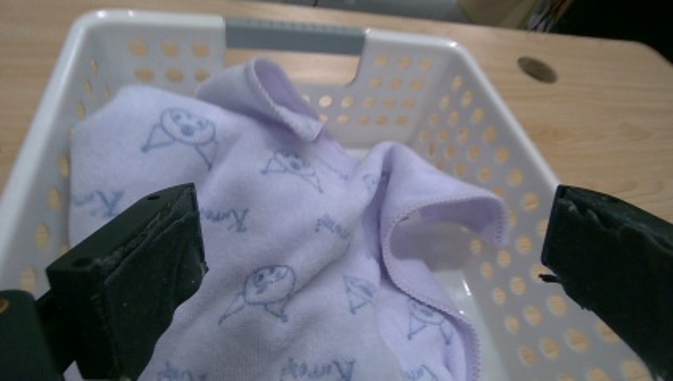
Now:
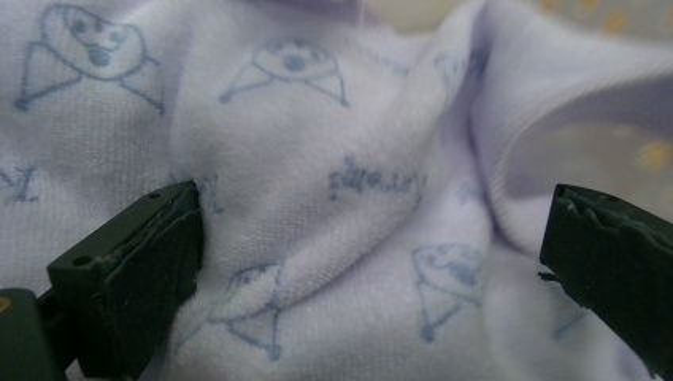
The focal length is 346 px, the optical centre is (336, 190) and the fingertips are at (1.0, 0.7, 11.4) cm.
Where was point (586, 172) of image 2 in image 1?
[445, 250]
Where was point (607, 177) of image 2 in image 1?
[455, 254]
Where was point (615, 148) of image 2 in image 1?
[461, 238]
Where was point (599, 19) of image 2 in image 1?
[451, 167]
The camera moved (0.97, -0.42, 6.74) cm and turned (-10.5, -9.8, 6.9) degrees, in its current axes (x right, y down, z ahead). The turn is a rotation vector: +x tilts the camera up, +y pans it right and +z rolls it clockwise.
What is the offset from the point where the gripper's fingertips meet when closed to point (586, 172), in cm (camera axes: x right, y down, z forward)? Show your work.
In image 1: (445, 250)
Lens distortion: small
Without the rotation = (445, 250) rotated by (10.5, 9.8, -6.9) degrees = (516, 170)
Shift in x = 516 - 586 = -70 px
Pixels from centre = 516 - 336 = 180 px
Depth = (focal length × move right - pixels from centre × move ahead) / shift = (346 × 0.97 - 180 × 6.74) / (-70) = (335.62 - 1213.2) / (-70) = -877.58 / (-70) = 12.5 cm
Right of the camera = (x - centre x) × depth / focal length = (586 - 336) × 12.5 / 346 = 9.0 cm
Down from the camera = (y - centre y) × depth / focal length = (172 - 190) × 12.5 / 346 = -0.7 cm
From the fingertips = (right, down, depth) - fingertips = (9.0, -0.7, 12.5) - (1.0, 0.7, 11.4) = (8.0, -1.4, 1.1) cm
Is that point where the fingertips would close? no
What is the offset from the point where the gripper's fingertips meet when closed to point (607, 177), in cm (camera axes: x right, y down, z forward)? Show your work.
In image 1: (455, 254)
Lens distortion: small
Without the rotation = (455, 254) rotated by (10.5, 9.8, -6.9) degrees = (527, 173)
Shift in x = 527 - 607 = -80 px
Pixels from centre = 527 - 336 = 191 px
Depth = (focal length × move right - pixels from centre × move ahead) / shift = (346 × 0.97 - 191 × 6.74) / (-80) = (335.62 - 1287.34) / (-80) = -951.72 / (-80) = 11.9 cm
Right of the camera = (x - centre x) × depth / focal length = (607 - 336) × 11.9 / 346 = 9.3 cm
Down from the camera = (y - centre y) × depth / focal length = (177 - 190) × 11.9 / 346 = -0.4 cm
From the fingertips = (right, down, depth) - fingertips = (9.3, -0.4, 11.9) - (1.0, 0.7, 11.4) = (8.3, -1.1, 0.5) cm
Is that point where the fingertips would close? no
